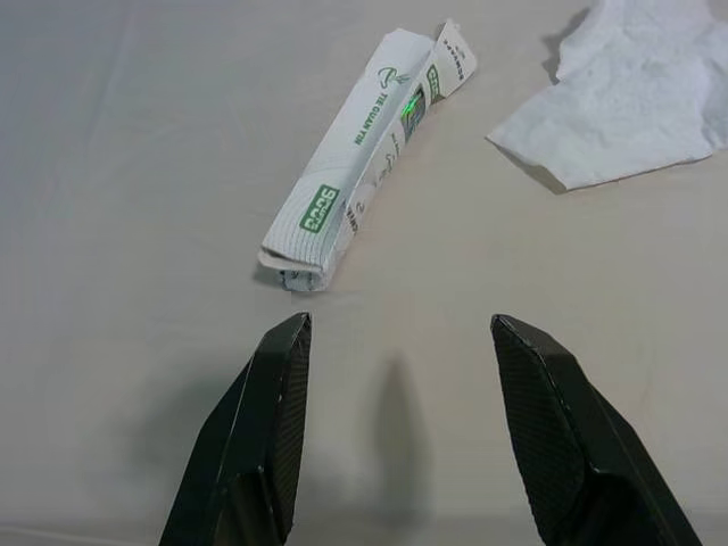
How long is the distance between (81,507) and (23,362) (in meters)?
0.077

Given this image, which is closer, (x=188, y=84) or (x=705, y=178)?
(x=705, y=178)

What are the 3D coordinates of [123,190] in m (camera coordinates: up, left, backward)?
(0.045, 0.139, -0.262)

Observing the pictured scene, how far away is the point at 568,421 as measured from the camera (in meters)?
0.073

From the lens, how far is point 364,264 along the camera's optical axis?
212 millimetres

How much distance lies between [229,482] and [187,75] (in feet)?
0.990

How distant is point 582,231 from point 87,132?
0.298 m

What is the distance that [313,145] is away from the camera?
25.2 cm

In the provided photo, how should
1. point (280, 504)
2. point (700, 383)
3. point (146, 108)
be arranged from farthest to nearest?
point (146, 108) > point (700, 383) > point (280, 504)

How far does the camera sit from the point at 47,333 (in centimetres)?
22.4

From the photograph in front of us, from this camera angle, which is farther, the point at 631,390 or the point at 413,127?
the point at 413,127

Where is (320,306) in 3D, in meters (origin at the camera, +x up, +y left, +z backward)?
(-0.017, 0.020, -0.207)

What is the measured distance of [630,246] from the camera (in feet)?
0.639

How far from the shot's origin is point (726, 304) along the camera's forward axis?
0.179 m

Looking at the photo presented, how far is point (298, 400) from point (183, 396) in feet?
0.424

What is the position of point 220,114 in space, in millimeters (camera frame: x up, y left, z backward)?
(94, 88, -277)

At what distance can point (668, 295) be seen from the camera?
183 millimetres

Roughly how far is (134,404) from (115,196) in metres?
0.124

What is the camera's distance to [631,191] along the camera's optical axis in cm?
20.7

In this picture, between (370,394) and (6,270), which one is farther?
(6,270)

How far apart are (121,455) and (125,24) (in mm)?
315

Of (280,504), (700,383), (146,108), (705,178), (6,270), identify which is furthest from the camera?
(146,108)

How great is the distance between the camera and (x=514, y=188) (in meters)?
0.216
